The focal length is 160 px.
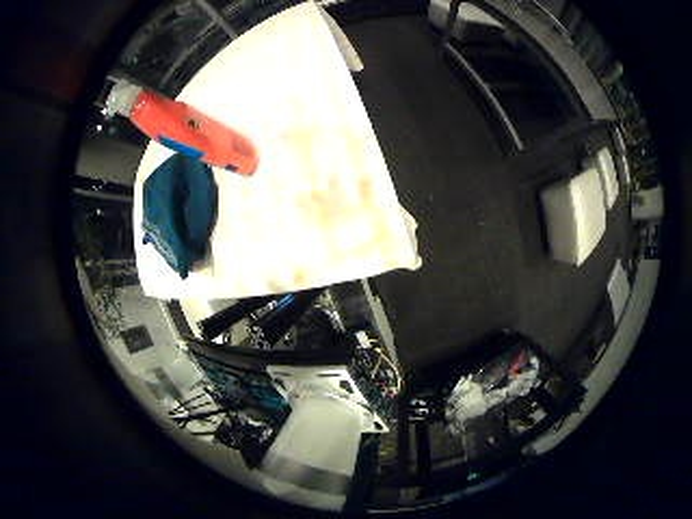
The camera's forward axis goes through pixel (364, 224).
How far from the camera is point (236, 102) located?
0.256 meters

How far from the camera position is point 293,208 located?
219 millimetres

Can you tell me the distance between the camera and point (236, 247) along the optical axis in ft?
0.749

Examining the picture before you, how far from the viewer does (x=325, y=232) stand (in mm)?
211

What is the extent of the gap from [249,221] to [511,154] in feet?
4.082

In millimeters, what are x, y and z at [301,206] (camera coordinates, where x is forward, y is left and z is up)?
(217, 92, 12)

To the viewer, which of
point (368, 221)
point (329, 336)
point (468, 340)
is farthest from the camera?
point (468, 340)

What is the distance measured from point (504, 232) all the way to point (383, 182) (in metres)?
0.929

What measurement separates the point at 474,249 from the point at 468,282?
17.5cm

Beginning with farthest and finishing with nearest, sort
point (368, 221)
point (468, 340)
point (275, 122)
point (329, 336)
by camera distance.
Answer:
point (468, 340) → point (329, 336) → point (275, 122) → point (368, 221)

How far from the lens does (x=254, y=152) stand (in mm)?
222

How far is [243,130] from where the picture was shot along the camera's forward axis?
0.797 feet

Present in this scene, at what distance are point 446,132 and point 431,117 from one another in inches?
5.07

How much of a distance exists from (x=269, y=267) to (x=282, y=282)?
0.102 ft

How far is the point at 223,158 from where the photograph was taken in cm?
16.2

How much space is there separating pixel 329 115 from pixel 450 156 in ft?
2.612

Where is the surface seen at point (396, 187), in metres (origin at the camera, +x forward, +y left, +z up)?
(0.821, -0.149, 0.142)

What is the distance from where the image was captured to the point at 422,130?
0.836m

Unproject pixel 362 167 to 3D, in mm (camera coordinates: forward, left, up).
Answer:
(211, 7, 62)

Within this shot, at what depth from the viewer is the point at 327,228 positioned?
0.211 meters

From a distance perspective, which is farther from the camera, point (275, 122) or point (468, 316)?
point (468, 316)

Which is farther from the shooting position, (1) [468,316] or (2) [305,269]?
(1) [468,316]
